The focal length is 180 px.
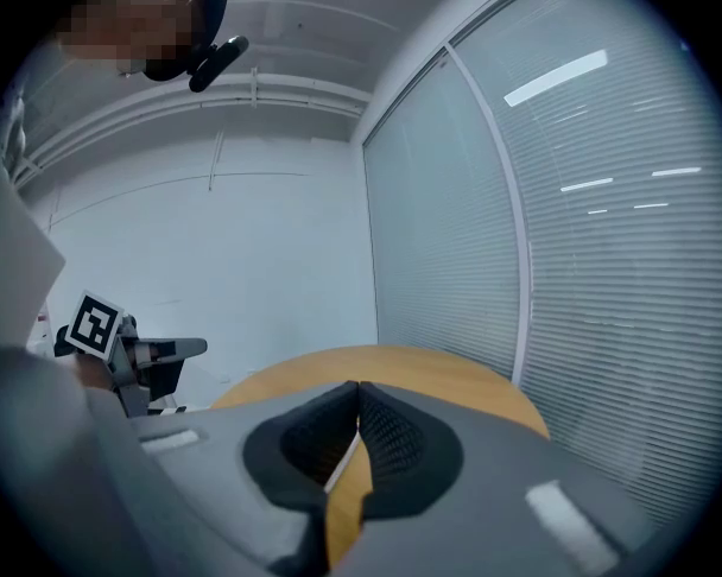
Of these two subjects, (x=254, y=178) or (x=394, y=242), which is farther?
(x=254, y=178)

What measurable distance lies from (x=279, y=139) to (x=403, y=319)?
209.9 cm

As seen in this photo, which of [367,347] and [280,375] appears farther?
[367,347]

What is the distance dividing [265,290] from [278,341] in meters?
0.459

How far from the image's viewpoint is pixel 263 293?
1.410m

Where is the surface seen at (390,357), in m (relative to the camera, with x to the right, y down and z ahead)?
(0.134, 0.319, 0.784)

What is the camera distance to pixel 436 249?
0.887 m

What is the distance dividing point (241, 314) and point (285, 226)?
2.801ft

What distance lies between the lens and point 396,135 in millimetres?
1058

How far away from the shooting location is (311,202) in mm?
1578

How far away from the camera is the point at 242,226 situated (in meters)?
1.346

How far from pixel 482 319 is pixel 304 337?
4.504 ft

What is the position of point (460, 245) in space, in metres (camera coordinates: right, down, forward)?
(0.453, -0.201, 0.752)

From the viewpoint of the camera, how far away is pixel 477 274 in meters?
0.683

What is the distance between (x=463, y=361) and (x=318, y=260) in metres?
1.356

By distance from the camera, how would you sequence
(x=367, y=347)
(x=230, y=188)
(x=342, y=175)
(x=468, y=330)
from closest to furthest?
(x=468, y=330) < (x=367, y=347) < (x=230, y=188) < (x=342, y=175)

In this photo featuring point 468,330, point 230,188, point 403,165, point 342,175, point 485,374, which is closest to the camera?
point 485,374

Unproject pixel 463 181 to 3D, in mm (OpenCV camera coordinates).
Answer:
(464, -491, 685)

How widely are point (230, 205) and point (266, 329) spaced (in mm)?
1139

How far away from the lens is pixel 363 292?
1604 mm

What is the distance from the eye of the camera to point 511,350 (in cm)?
54.8

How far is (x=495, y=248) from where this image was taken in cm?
60.0

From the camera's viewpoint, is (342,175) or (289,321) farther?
(342,175)
